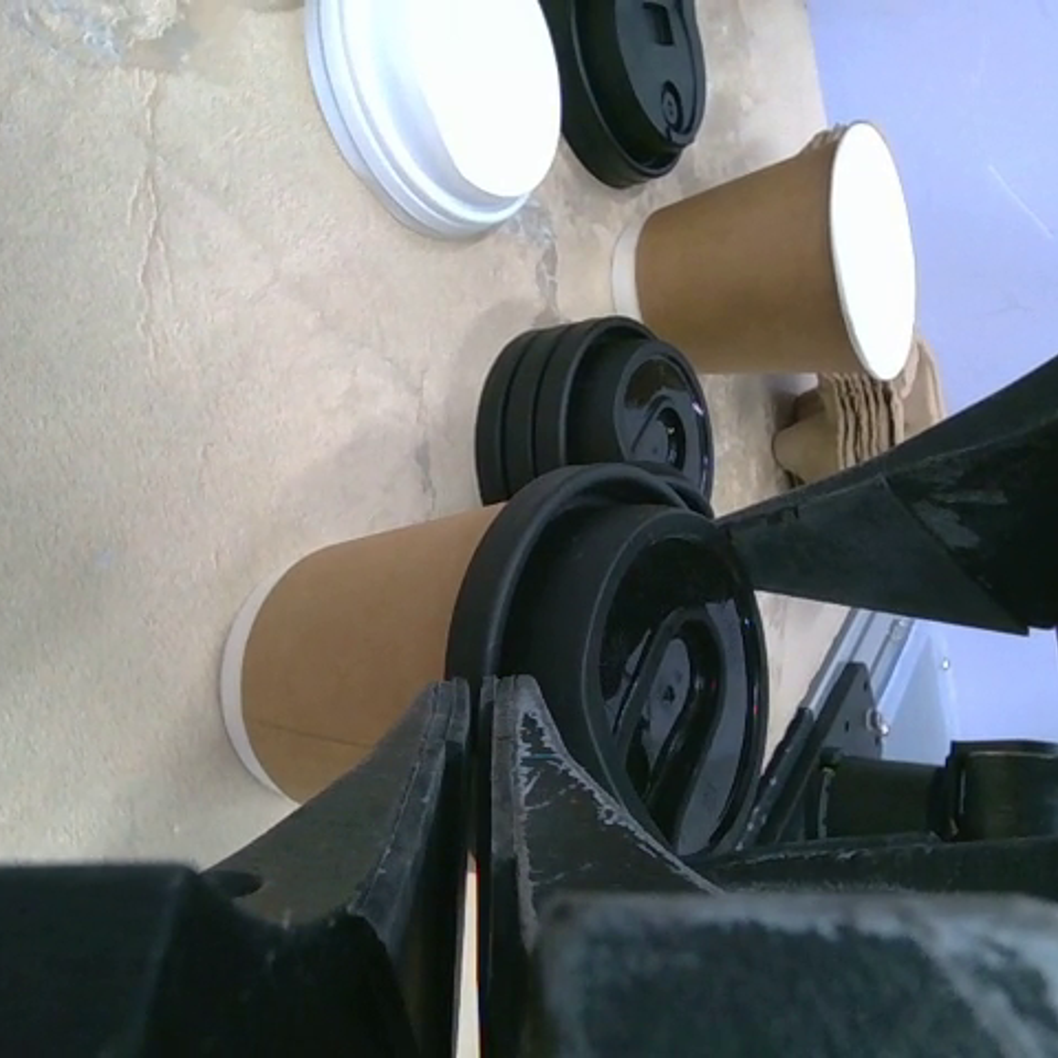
**Question:** If this photo were rotated a quarter turn counterclockwise, would the black lid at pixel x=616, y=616 end up below or above the brown cup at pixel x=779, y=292?
**Answer:** Below

**Question:** Rejecting the object shown lower in the frame, which of the brown cup or the black lid would be chosen?
**Answer:** The brown cup

**Question:** Gust hitting the brown cup on its outward-facing side: would it move right or left in the photo?
**Answer:** Left

